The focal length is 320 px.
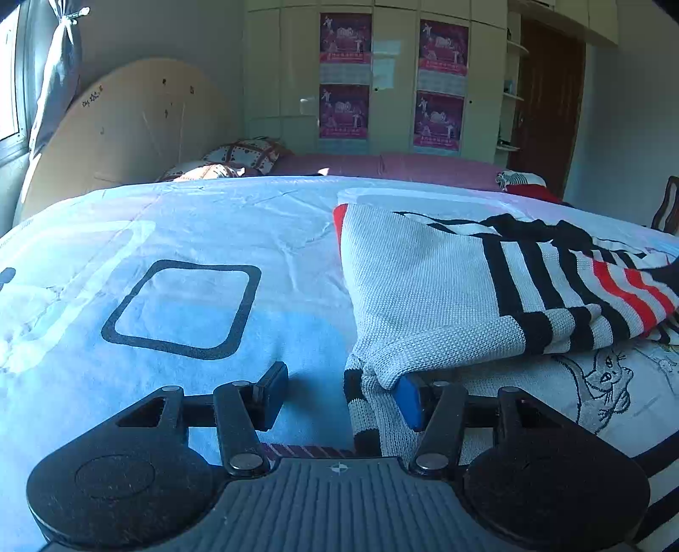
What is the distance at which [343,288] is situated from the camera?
0.743 ft

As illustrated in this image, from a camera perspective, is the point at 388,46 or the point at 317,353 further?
the point at 388,46

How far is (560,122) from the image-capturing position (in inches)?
93.66

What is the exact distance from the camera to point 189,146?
1389 mm

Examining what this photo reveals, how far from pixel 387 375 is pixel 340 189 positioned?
32.1 cm

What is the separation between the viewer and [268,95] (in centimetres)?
209.9

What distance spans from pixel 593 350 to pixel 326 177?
40.1cm

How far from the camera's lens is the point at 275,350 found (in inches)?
6.89

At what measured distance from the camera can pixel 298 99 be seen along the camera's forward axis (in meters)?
2.126

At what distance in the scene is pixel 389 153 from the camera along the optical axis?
181.8 centimetres

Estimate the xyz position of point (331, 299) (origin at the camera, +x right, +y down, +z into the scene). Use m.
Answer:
(-0.007, 0.002, 0.214)

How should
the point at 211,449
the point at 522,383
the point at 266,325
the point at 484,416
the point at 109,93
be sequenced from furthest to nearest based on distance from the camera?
1. the point at 109,93
2. the point at 266,325
3. the point at 522,383
4. the point at 211,449
5. the point at 484,416

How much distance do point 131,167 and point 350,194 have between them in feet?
3.594

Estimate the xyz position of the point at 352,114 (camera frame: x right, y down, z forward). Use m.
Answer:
(0.089, -1.411, 2.194)

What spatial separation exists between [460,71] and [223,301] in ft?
8.687

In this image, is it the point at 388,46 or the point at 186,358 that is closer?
the point at 186,358

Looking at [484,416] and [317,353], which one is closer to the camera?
[484,416]

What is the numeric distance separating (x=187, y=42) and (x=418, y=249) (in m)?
1.881

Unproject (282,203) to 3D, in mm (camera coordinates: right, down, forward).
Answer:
(-69, -110, 363)

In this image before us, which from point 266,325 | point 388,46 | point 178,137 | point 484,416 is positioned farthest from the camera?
point 388,46

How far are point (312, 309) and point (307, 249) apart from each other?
0.083m

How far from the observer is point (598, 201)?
2.359 meters

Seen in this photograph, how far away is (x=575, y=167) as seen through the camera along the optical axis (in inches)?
103.46
